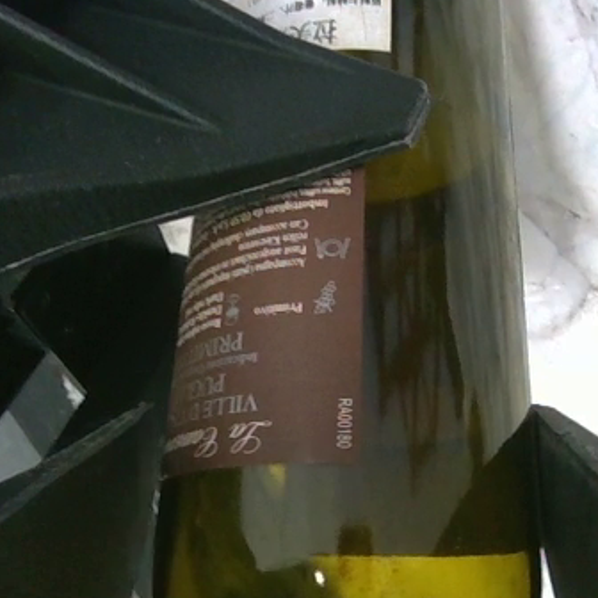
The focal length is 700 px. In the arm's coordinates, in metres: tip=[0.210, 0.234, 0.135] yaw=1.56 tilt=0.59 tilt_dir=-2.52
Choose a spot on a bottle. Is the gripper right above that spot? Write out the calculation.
Bottle: pixel (349, 557)
Going straight down, the gripper lands at: (341, 422)
Gap right in the image ≈ 0.021 m
Gap up in the image ≈ 0.005 m, after correcting for the viewing angle (in raw pixels, the point is below the landing spot)
Image right, in the arm's axes = (cos(yaw), sin(yaw)) = (cos(1.56), sin(1.56)) = (0.011, 1.000)
Image up, in the arm's axes = (-sin(yaw), cos(yaw)) = (-1.000, 0.011)
Move = gap right × image right + gap up × image up = 0.021 × (0.011, 1.000) + 0.005 × (-1.000, 0.011) = (-0.005, 0.021) m
Goal = tip + move = (0.210, 0.234) + (-0.005, 0.021) = (0.205, 0.255) m
Distance to move = √((-0.005)² + 0.021²) = 0.022 m
Lined up (within 0.02 m)? 0.022 ≥ 0.02, so no
